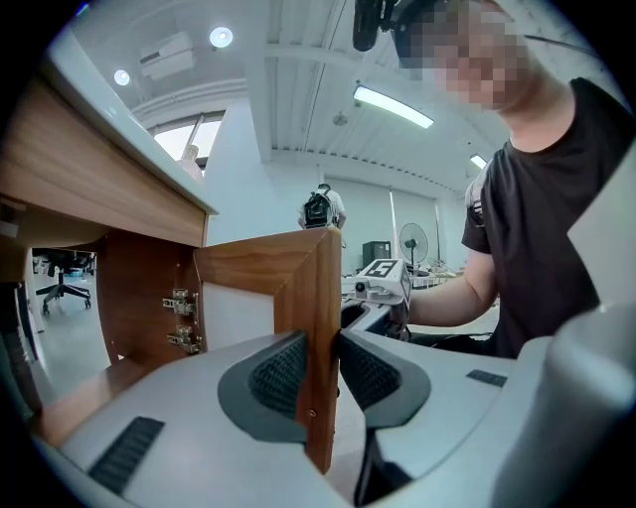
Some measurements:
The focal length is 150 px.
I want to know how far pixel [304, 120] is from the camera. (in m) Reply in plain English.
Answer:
Pixel [304, 120] lies at roughly 1.84 metres from the camera.
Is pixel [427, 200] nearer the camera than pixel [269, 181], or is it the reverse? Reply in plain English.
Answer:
Comparing pixel [427, 200] and pixel [269, 181], the smaller distance from the camera belongs to pixel [269, 181].
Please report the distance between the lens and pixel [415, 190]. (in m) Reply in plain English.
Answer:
The camera sees pixel [415, 190] at a depth of 3.38 metres.
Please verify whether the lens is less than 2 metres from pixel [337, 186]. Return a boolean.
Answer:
false
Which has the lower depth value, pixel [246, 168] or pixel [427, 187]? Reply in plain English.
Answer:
Of pixel [246, 168] and pixel [427, 187], the shallower in depth is pixel [246, 168].
